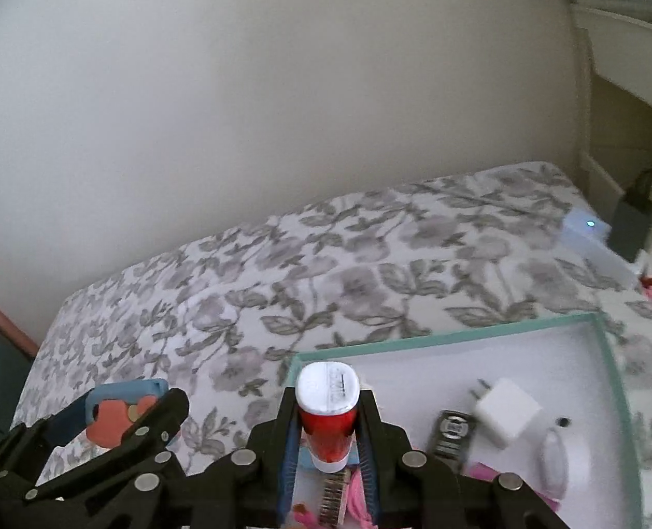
[request] Depth to point column 477, row 191, please.
[reply] That's 42.0 centimetres.
[request] Depth to point column 427, row 404, please.
[reply] Roughly 24.2 centimetres.
[request] Next, the distance between the white charger seen at column 508, row 410 and point column 343, row 525.
[reply] Roughly 15.4 centimetres in a straight line.
[request] how far between point column 477, row 191 and point column 212, row 240
[reply] Roughly 45.8 centimetres in a straight line.
